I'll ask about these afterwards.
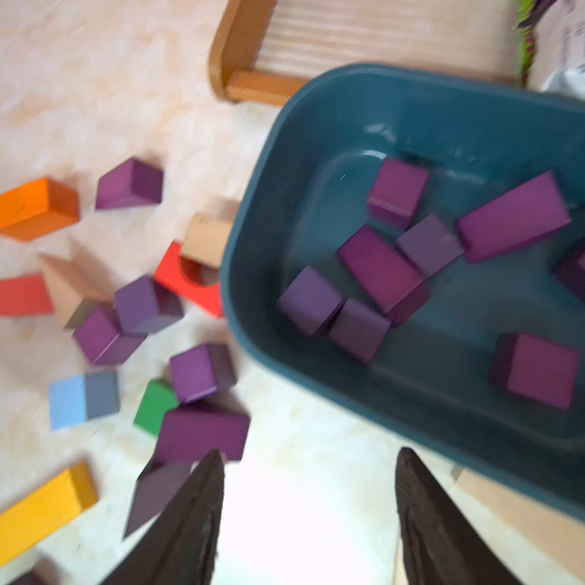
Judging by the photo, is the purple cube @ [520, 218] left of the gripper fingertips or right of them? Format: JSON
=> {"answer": "right"}
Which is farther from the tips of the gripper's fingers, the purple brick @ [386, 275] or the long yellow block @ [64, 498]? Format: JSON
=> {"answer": "long yellow block"}
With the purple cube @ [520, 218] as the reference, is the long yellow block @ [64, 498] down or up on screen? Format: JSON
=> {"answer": "down"}
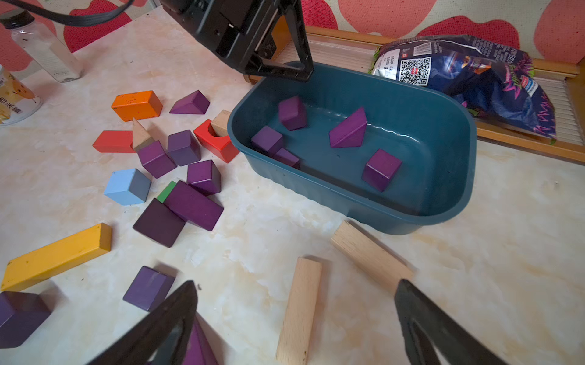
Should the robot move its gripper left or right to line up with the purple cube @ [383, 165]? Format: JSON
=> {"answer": "right"}
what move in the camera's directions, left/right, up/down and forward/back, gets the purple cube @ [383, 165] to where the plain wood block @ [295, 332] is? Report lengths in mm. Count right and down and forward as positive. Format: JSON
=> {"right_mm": -97, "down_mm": 131, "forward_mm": -58}
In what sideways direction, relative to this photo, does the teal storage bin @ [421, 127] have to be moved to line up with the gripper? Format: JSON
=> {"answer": "left"}
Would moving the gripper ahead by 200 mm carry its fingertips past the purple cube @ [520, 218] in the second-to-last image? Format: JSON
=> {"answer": true}
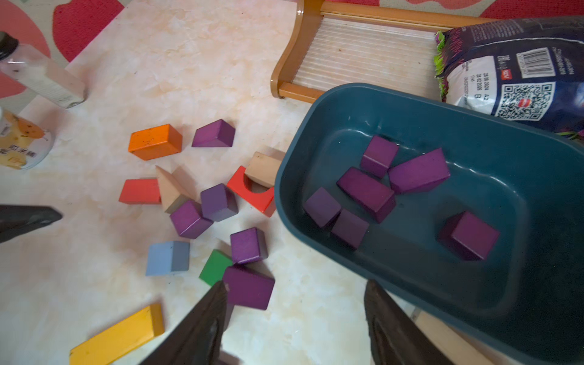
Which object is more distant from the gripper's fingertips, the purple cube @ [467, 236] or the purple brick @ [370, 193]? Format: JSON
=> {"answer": "purple cube"}
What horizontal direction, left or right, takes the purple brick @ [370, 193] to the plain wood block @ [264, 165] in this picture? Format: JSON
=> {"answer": "left"}
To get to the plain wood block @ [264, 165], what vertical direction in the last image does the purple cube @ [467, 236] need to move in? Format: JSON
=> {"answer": "up"}
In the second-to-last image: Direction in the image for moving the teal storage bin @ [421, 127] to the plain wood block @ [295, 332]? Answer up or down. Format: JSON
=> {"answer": "down"}
